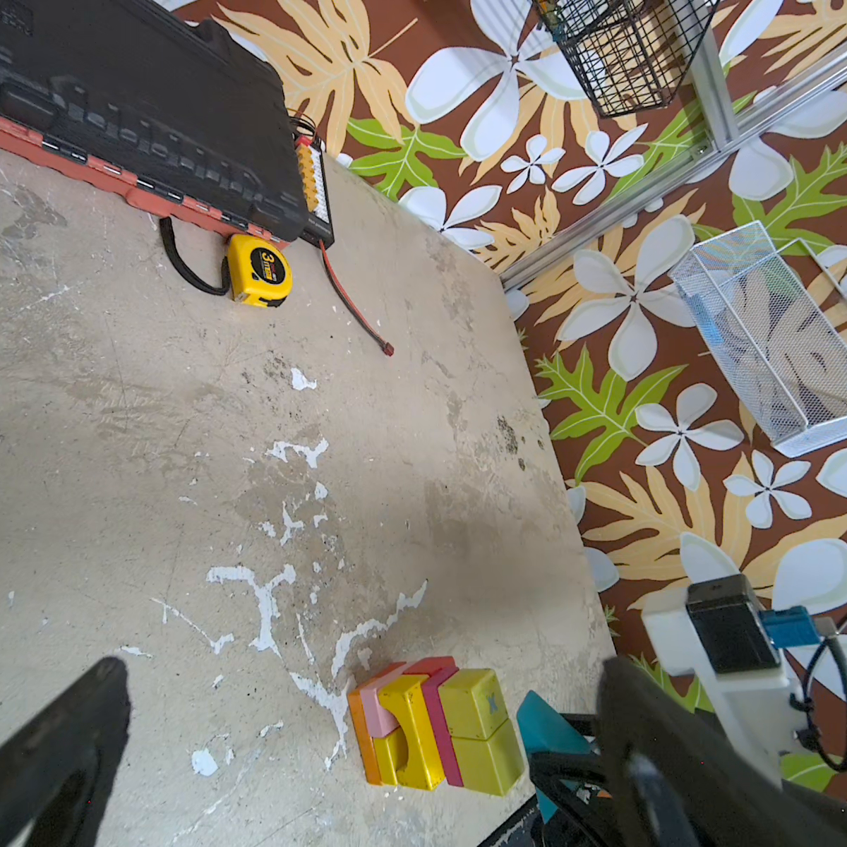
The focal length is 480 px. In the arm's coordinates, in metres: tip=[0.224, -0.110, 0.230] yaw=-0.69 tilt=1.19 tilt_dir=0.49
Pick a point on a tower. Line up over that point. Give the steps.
Tower: pixel (428, 723)
Spot straight below the gripper: (42, 724)
Error right in the image ≈ 0.216 m
Error up in the image ≈ 0.003 m
Image right, in the arm's axes = (cos(yaw), sin(yaw)) = (cos(-0.69), sin(-0.69)) = (0.771, -0.637)
Image up, in the arm's axes = (-sin(yaw), cos(yaw)) = (0.637, 0.771)
Move = error right × image right + error up × image up = 0.216 × (0.771, -0.637) + 0.003 × (0.637, 0.771) = (0.168, -0.135) m
Goal = tip + move = (0.224, -0.110) + (0.168, -0.135) = (0.392, -0.245) m
Length of the move = √(0.168² + (-0.135)²) = 0.216 m
Already lined up (within 0.02 m)? 0.216 ≥ 0.02, so no
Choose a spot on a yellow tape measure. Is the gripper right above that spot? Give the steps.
Yellow tape measure: pixel (259, 272)
Spot straight below the gripper: (42, 724)
Error right in the image ≈ 0.059 m
Error up in the image ≈ 0.312 m
Image right, in the arm's axes = (cos(yaw), sin(yaw)) = (cos(-0.69), sin(-0.69)) = (0.771, -0.637)
Image up, in the arm's axes = (-sin(yaw), cos(yaw)) = (0.637, 0.771)
Move = error right × image right + error up × image up = 0.059 × (0.771, -0.637) + 0.312 × (0.637, 0.771) = (0.244, 0.203) m
Goal = tip + move = (0.224, -0.110) + (0.244, 0.203) = (0.468, 0.093) m
Length of the move = √(0.244² + 0.203²) = 0.317 m
Lined up (within 0.02 m)? 0.317 ≥ 0.02, so no
